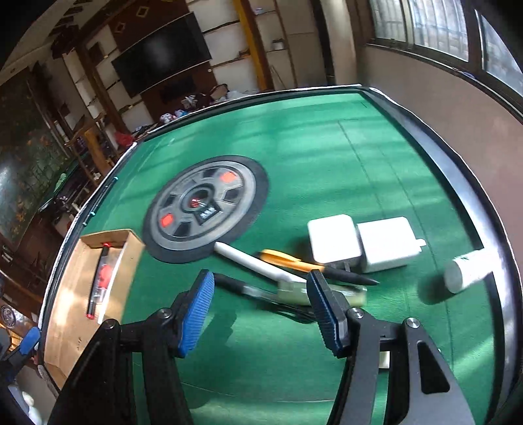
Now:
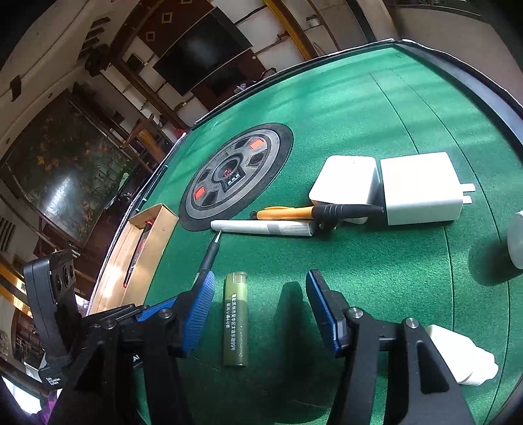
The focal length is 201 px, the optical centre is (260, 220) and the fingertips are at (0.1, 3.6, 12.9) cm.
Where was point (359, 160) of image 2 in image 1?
[340, 221]
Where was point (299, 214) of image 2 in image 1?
[303, 268]
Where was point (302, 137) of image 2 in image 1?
[278, 180]
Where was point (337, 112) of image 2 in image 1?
[309, 159]
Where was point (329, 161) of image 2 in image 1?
[317, 222]
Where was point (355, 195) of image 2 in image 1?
[343, 251]
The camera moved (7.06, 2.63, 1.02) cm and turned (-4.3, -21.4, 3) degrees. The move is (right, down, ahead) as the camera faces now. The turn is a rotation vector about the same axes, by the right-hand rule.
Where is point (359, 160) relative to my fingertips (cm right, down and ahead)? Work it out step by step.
In image 1: (340, 221)
Lens distortion: noticeable, but triangulation still works here
With the camera's turn undone = (340, 221) rotated by (4.3, 21.4, -3) degrees = (448, 196)
Parallax in x = 448 − 359 = 89 px
Pixels from centre = 448 − 260 = 188 px
Depth = (focal length × move right − pixels from centre × move ahead) ÷ parallax = (201 × 7.06 − 188 × 1.02) ÷ 89 = (1419.06 − 191.76) ÷ 89 = 1227.3 ÷ 89 = 13.8 cm
Right of the camera ≈ 7.6 cm
Down from the camera ≈ -4.6 cm
Offset = (right, down, depth) − fingertips = (7.6, -4.6, 13.8) − (0.1, 3.6, 12.9) = (7.5, -8.2, 0.9) cm
Between the fingers? no
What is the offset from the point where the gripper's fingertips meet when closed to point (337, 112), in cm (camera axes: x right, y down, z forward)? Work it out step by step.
In image 1: (309, 159)
Lens distortion: too large to triangulate
Depth by eye ≈ 23.9 cm
Right of the camera ≈ 10.7 cm
Down from the camera ≈ -15.1 cm
Offset = (right, down, depth) − fingertips = (10.7, -15.1, 23.9) − (0.1, 3.6, 12.9) = (10.6, -18.7, 11.0) cm
Between the fingers? no
